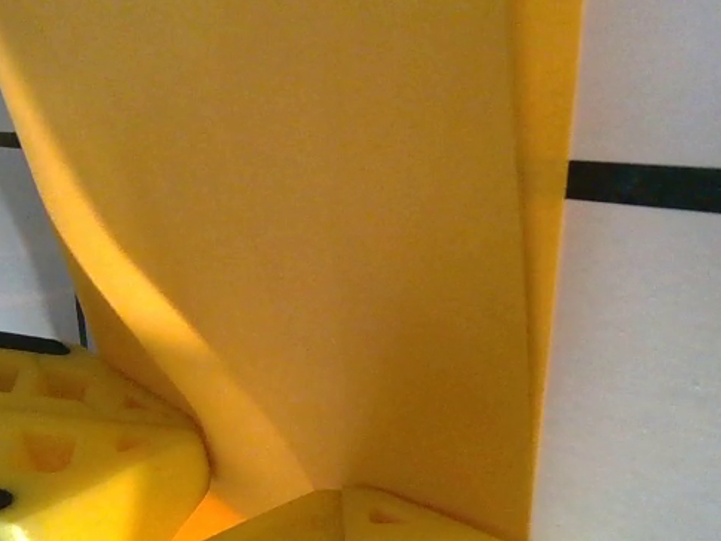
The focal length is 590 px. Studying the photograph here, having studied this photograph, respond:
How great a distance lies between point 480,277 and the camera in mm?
70

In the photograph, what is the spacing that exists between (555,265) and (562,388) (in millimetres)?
14

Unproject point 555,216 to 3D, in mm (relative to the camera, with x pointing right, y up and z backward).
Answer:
(21, 6, -64)

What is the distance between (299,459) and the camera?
9.8 centimetres

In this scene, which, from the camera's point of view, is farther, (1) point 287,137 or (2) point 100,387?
(2) point 100,387

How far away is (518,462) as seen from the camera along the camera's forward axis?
0.237 ft

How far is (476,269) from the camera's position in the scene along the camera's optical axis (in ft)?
0.230

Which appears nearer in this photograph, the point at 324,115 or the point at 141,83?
the point at 324,115

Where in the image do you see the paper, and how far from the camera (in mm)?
(330, 208), 82 mm

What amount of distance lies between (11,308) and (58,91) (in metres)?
0.093

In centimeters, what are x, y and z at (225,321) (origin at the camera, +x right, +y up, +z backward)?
(-2.4, -0.9, -10.2)

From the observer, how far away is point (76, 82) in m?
0.108

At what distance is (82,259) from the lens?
0.128m

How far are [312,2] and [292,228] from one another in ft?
0.099

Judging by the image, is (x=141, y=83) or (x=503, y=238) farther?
(x=141, y=83)

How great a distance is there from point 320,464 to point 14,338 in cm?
7.6

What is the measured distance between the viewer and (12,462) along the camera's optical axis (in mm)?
92

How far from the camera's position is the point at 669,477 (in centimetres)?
6.1
